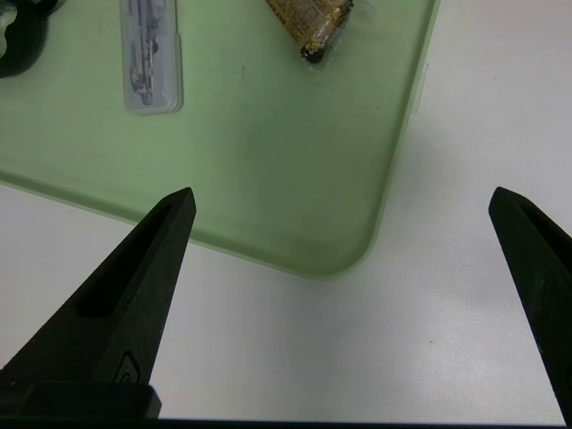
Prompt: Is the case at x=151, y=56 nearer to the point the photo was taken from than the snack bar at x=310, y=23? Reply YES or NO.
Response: NO

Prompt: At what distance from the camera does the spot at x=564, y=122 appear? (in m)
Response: around 0.205 m

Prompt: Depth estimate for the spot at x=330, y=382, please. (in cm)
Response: around 24.1 cm

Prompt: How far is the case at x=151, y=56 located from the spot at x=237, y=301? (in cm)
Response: around 17.3 cm

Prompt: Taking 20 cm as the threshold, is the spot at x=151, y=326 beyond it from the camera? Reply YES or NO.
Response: NO

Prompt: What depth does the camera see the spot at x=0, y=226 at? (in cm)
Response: around 30.7 cm

